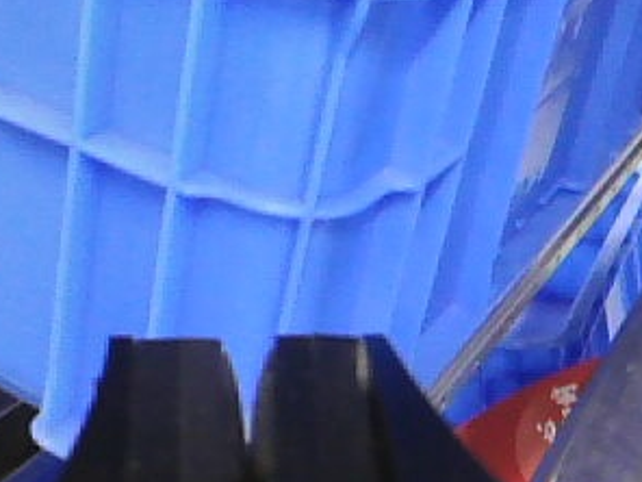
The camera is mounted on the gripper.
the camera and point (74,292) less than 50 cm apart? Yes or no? Yes.
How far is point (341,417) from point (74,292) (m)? 0.163 m.
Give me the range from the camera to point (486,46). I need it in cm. 25.5 cm.
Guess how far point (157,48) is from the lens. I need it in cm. 22.1 cm.
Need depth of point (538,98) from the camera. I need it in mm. 327 mm.
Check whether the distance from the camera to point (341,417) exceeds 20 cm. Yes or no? No.
